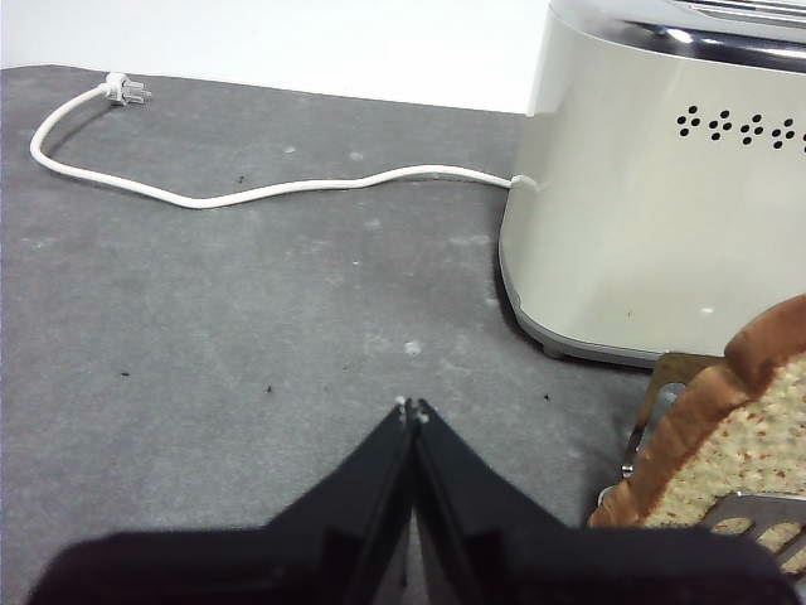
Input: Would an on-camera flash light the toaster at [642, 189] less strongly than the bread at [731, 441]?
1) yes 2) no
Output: 1) yes
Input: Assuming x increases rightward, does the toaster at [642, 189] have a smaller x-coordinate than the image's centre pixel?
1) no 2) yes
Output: 1) no
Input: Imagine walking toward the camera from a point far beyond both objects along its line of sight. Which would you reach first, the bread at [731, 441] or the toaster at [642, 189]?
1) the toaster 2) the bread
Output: 1) the toaster
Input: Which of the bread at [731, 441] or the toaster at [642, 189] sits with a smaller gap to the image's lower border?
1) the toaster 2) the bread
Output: 2) the bread
